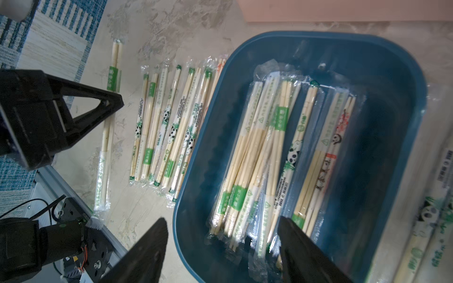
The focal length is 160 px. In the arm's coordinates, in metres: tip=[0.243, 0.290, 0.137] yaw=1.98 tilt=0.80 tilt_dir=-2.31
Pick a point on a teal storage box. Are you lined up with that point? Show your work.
Teal storage box: pixel (392, 122)
Where the gripper would land if it went straight down: (258, 207)
Gap right in the image ≈ 0.115 m
Gap up in the image ≈ 0.070 m
Image right, in the arm's axes = (cos(yaw), sin(yaw)) = (cos(1.98), sin(1.98)) = (-0.398, 0.917)
Image up, in the arm's axes = (-sin(yaw), cos(yaw)) = (-0.917, -0.398)
Move = gap right · image right + gap up · image up = 0.115 · (-0.398, 0.917) + 0.070 · (-0.917, -0.398) = (-0.110, 0.078) m
Goal = tip + move = (0.243, 0.290) + (-0.110, 0.078) = (0.133, 0.368) m
Distance to move = √((-0.110)² + 0.078²) = 0.135 m
Lined up (within 0.02 m)? 0.135 ≥ 0.02, so no
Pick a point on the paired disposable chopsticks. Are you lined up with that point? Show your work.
Paired disposable chopsticks: pixel (267, 122)
Where the gripper would land if it went straight down: (258, 207)
Gap right in the image ≈ 0.016 m
Gap up in the image ≈ 0.097 m
Image right, in the arm's axes = (cos(yaw), sin(yaw)) = (cos(1.98), sin(1.98)) = (-0.398, 0.917)
Image up, in the arm's axes = (-sin(yaw), cos(yaw)) = (-0.917, -0.398)
Move = gap right · image right + gap up · image up = 0.016 · (-0.398, 0.917) + 0.097 · (-0.917, -0.398) = (-0.095, -0.024) m
Goal = tip + move = (0.243, 0.290) + (-0.095, -0.024) = (0.148, 0.266) m
Distance to move = √((-0.095)² + (-0.024)²) = 0.098 m
Lined up (within 0.02 m)? 0.098 ≥ 0.02, so no
